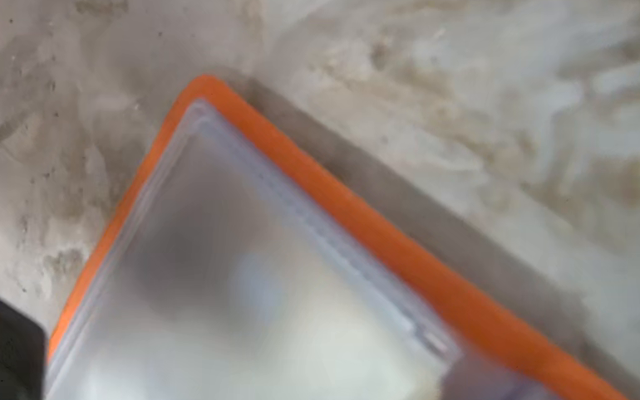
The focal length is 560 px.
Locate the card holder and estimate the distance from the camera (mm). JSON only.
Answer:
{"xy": [474, 316], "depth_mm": 86}

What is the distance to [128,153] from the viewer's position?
4.61 inches

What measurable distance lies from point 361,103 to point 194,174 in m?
0.031

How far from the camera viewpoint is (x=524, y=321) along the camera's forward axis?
86 mm

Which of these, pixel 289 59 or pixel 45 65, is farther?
pixel 45 65

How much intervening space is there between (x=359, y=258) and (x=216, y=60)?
46mm

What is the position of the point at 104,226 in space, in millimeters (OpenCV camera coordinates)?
(-48, 6, 120)

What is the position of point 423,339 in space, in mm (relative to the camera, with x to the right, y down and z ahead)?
(13, 18, 85)

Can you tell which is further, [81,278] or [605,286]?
[81,278]

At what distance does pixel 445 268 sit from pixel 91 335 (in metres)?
0.072

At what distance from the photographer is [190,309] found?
101mm

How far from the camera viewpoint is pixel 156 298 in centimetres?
10.5

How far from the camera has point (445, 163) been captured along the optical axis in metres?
0.090

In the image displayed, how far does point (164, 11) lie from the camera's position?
0.371 feet

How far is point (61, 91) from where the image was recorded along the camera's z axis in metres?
0.127

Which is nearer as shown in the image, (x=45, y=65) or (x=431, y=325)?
(x=431, y=325)

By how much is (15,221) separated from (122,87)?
0.050m

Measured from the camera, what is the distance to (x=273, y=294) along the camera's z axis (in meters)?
0.094
